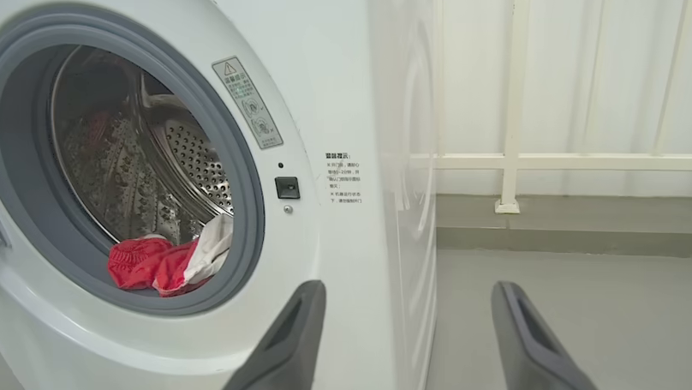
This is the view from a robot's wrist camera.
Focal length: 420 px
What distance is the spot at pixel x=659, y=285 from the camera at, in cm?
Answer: 86 centimetres
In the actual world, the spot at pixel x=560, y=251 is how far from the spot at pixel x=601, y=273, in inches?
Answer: 5 inches
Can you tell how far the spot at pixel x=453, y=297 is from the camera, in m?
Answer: 0.93 metres
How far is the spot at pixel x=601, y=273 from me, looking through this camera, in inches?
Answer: 37 inches
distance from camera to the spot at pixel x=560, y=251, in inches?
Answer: 41 inches
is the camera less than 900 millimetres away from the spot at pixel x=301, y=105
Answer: yes
